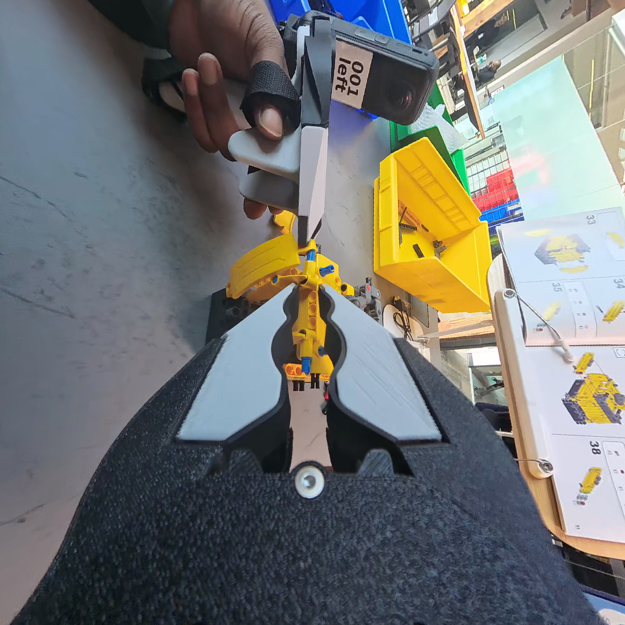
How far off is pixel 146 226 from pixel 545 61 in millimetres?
7058

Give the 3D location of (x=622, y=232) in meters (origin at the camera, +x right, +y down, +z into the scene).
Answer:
(0.378, -0.097, 0.319)

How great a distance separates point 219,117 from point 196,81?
0.02m

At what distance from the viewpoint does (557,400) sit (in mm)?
289

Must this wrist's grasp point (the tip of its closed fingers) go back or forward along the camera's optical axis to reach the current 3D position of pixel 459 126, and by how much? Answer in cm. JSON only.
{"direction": "forward", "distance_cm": 471.0}

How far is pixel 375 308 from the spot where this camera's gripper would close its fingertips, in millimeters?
73

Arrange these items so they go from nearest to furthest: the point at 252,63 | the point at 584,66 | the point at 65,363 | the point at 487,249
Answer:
the point at 65,363 → the point at 252,63 → the point at 487,249 → the point at 584,66

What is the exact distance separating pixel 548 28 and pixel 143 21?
761.4 cm

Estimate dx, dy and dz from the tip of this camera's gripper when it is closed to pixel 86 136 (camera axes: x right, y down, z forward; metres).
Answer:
(-0.142, -0.096, 0.012)

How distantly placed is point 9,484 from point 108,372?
5.7 cm

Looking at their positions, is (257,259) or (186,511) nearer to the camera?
(186,511)

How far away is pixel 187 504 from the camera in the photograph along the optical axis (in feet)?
0.16

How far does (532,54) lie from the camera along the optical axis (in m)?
4.51

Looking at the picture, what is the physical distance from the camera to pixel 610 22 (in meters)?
3.80

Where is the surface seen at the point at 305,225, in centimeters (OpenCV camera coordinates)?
(-0.4, -5.0, 15.2)

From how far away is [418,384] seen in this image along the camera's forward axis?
77mm

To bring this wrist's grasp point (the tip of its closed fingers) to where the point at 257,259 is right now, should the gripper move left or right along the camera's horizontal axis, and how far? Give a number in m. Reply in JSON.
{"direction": "left", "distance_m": 0.034}

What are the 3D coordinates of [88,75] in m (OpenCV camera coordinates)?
(-0.147, -0.155, 0.172)

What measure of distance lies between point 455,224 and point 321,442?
0.55m

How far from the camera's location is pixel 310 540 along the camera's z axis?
0.04 metres

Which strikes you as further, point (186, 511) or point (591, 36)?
point (591, 36)

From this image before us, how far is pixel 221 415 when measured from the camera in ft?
0.22

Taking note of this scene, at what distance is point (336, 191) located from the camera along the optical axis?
0.39 meters

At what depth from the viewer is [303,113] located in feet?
0.49

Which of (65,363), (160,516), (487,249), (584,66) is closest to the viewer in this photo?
(160,516)

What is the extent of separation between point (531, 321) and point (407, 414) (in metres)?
0.34

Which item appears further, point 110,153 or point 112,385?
point 110,153
